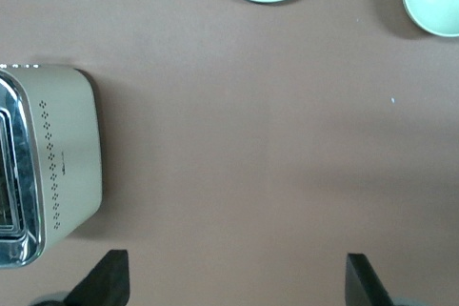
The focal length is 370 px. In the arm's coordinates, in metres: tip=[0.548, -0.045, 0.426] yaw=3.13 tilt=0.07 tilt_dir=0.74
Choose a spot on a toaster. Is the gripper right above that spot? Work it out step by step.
Toaster: pixel (21, 164)
Going straight down, the gripper lands at: (268, 135)
Gap right in the picture ~ -0.287 m
Gap up in the picture ~ -0.006 m
Picture right, in the arm's axes = (cos(yaw), sin(yaw)) = (cos(3.13), sin(3.13)) = (-1.000, 0.012)
Picture up, in the arm's axes = (-sin(yaw), cos(yaw)) = (-0.012, -1.000)
Move = gap right * picture right + gap up * picture up = -0.287 * (-1.000, 0.012) + (-0.006) * (-0.012, -1.000) = (0.287, 0.003) m
Target = tip + move = (0.548, -0.045) + (0.287, 0.003) = (0.835, -0.042) m
Length of the move = sqrt(0.287**2 + 0.003**2) = 0.287 m
Lined up (within 0.02 m)? 0.287 >= 0.02, so no
